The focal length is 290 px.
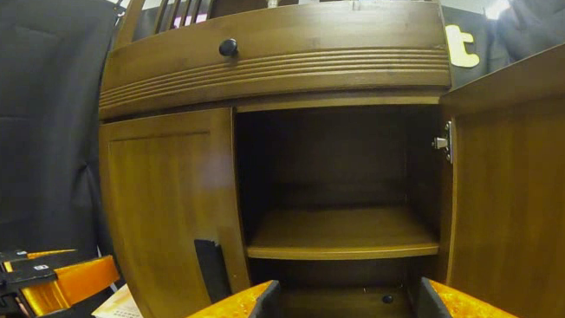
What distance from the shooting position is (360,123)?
64.7 centimetres

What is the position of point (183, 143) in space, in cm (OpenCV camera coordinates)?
(-13.7, -2.4, 36.5)

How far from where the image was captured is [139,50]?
1.282 feet

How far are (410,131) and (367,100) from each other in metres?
0.288

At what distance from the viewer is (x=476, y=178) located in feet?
0.721

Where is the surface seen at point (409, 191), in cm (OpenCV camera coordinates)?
(28.6, 8.3, 58.0)

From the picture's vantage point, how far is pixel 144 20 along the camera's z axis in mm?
876

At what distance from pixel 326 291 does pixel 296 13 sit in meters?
0.735

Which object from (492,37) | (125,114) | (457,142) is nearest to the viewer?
(457,142)

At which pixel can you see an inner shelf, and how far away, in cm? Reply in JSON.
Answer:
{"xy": [340, 236], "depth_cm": 41.1}

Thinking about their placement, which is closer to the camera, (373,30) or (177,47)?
(373,30)

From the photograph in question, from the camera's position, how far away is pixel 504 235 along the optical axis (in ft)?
0.538

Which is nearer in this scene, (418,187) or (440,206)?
(440,206)

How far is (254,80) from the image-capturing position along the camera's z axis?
13.35 inches

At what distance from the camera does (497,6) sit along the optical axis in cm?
78.4

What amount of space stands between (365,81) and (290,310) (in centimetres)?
61.7

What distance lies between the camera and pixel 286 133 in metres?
0.691

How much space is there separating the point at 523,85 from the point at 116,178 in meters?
0.528
